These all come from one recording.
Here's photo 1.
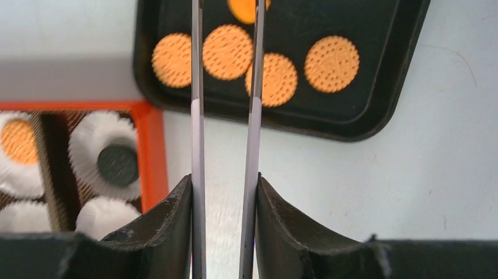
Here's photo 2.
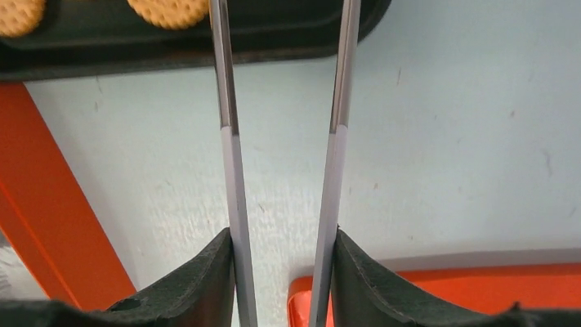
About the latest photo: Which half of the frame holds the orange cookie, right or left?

Left.

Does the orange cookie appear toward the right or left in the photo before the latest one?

Right.

